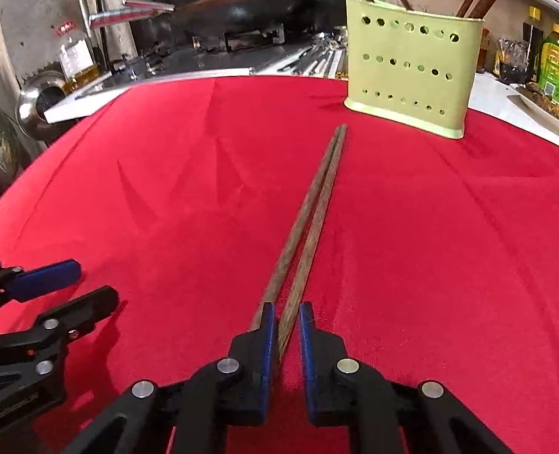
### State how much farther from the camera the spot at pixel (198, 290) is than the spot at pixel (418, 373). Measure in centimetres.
The spot at pixel (198, 290) is farther by 4.5 centimeters.

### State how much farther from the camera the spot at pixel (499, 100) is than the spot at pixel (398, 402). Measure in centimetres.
The spot at pixel (499, 100) is farther by 29.0 centimeters.

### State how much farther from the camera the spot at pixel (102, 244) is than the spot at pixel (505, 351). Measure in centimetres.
The spot at pixel (102, 244) is farther by 8.4 centimeters.

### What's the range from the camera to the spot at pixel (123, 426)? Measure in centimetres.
Around 4.9 centimeters.

